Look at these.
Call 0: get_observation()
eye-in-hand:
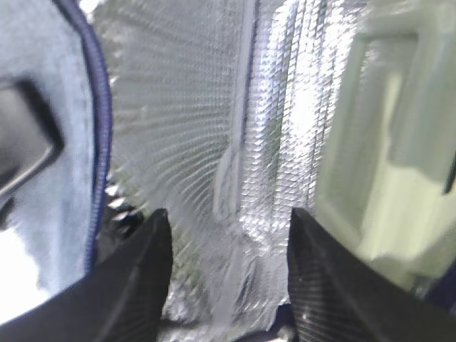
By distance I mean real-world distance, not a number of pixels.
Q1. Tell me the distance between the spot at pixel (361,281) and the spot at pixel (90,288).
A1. Roughly 0.057 m

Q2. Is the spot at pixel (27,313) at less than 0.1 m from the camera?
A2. Yes

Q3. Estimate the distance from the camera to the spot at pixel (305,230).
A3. Roughly 0.099 m

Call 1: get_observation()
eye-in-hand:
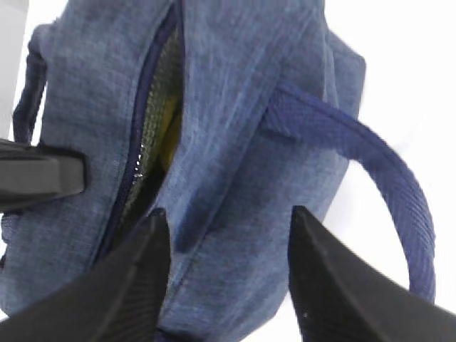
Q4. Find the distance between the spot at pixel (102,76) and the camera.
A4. Roughly 0.184 m

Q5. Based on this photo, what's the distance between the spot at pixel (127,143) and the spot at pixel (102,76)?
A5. Roughly 0.041 m

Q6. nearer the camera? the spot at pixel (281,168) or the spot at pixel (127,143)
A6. The spot at pixel (281,168)

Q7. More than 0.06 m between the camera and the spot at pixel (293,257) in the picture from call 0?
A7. Yes

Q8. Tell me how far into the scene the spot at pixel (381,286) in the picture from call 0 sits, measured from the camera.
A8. Roughly 0.075 m

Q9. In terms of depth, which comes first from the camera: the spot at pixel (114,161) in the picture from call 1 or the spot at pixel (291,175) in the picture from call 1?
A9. The spot at pixel (291,175) in the picture from call 1

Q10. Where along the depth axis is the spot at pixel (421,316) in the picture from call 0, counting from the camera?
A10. Roughly 0.062 m

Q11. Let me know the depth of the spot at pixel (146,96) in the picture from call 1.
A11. Roughly 0.192 m

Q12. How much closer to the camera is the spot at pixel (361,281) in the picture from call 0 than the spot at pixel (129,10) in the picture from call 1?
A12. 0.098 m

